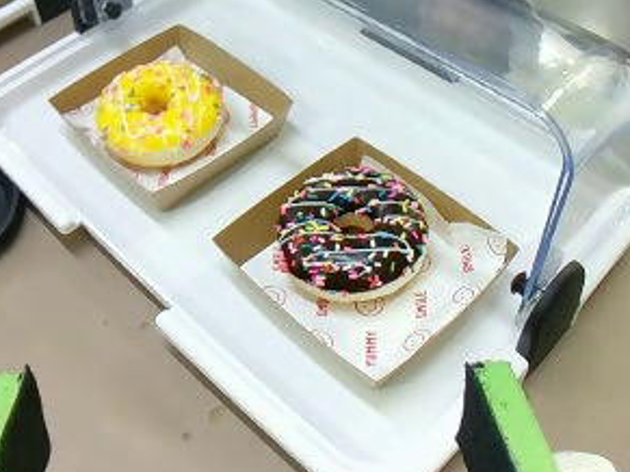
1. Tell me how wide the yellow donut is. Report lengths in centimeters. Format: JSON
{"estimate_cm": 9.2}
